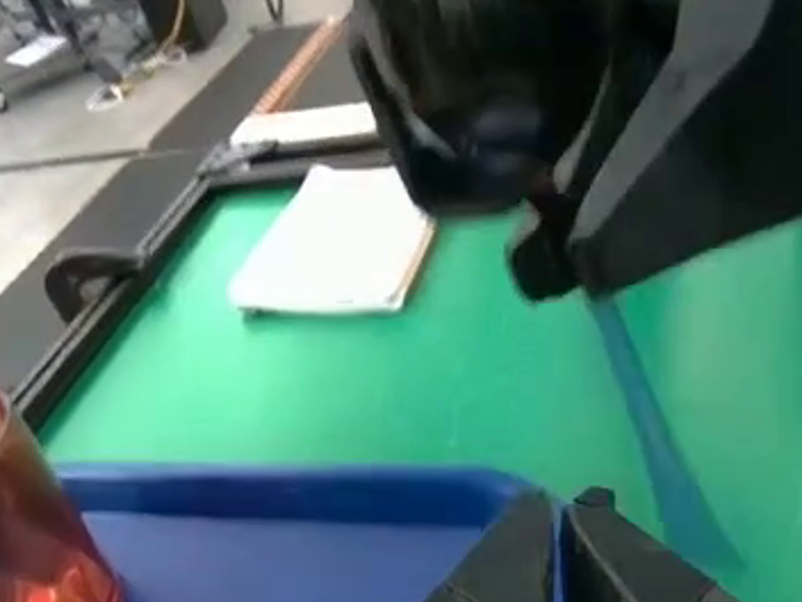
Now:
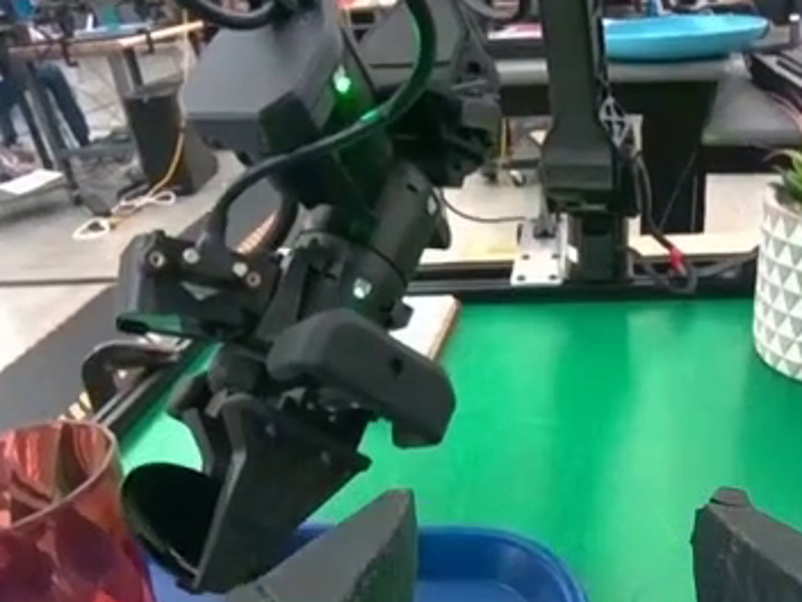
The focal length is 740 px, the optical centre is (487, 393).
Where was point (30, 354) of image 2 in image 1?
[62, 239]
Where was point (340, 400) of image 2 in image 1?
moved
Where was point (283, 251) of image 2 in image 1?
moved
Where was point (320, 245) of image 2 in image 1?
moved
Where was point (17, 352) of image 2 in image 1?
[48, 237]
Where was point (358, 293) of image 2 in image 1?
moved
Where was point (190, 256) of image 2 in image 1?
moved
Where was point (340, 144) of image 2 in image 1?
moved
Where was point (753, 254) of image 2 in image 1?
out of view
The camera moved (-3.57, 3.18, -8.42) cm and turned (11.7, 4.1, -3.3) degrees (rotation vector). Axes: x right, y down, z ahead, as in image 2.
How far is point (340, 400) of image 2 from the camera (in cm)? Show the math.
Match in image 1: it moved, so can't triangulate
Depth ≈ 28.0 cm
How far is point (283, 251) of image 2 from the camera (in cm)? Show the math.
Match in image 1: it moved, so can't triangulate
Depth ≈ 31.8 cm
